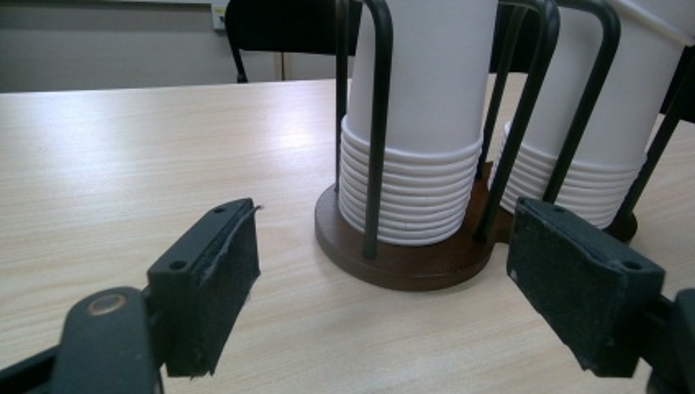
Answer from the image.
In camera coordinates, the spot at pixel (82,204) has a depth of 0.230 m.
In camera coordinates, the spot at pixel (635,158) has a depth of 0.187 m.
In camera coordinates, the spot at pixel (102,194) has a depth of 0.241 m.
In camera coordinates, the spot at pixel (466,110) has a depth of 0.161 m.
